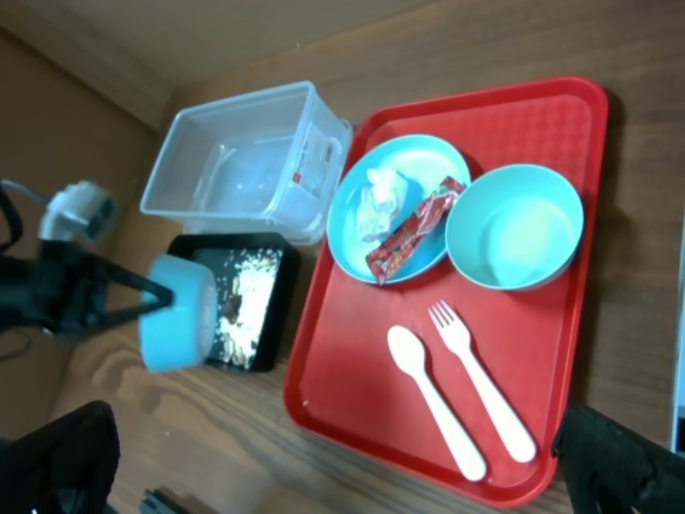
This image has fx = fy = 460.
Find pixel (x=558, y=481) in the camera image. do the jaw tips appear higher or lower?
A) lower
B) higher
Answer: B) higher
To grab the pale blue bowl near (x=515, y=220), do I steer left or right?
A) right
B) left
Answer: A) right
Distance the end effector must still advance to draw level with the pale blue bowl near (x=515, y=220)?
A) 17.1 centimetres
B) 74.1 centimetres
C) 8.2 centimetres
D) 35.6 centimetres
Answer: D) 35.6 centimetres
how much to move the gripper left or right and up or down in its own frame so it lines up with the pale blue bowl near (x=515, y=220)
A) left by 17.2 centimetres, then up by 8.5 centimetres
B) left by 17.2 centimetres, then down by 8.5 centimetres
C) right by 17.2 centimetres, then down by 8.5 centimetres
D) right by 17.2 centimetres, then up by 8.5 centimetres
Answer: C) right by 17.2 centimetres, then down by 8.5 centimetres
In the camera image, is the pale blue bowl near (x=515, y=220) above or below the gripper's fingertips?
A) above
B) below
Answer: A) above
